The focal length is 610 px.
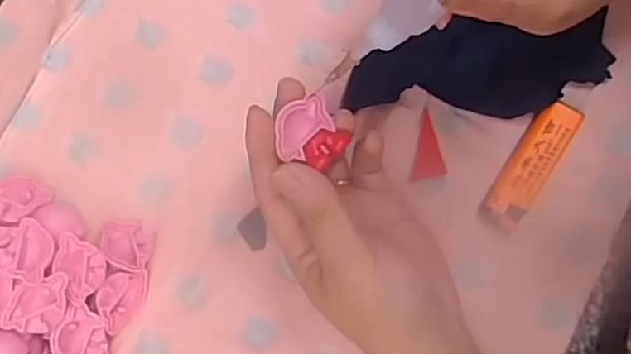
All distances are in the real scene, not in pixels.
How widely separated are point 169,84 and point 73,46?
0.063 m

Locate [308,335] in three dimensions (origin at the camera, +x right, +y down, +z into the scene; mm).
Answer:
(-4, 88, 341)

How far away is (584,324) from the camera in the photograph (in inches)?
13.86

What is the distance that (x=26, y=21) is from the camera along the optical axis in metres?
0.372

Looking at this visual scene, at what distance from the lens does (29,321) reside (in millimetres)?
311

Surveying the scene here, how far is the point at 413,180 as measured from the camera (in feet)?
1.168

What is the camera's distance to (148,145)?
364mm

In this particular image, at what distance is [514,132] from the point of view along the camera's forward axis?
361 millimetres

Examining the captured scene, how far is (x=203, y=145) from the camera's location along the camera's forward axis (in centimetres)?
36.6

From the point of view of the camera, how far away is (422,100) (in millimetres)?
363

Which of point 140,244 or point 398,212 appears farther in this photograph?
point 140,244

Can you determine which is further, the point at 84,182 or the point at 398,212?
the point at 84,182

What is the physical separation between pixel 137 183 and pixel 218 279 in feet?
0.248

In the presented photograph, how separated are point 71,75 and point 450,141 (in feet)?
0.750

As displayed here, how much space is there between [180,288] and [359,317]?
4.73 inches

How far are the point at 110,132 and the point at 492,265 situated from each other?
235 millimetres

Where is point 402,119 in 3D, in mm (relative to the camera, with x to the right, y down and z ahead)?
(51, -34, 362)

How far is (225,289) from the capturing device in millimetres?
347

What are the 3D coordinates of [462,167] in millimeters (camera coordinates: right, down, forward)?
(84, -5, 356)

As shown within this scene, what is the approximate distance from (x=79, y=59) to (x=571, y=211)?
11.89 inches

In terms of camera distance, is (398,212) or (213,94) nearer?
(398,212)
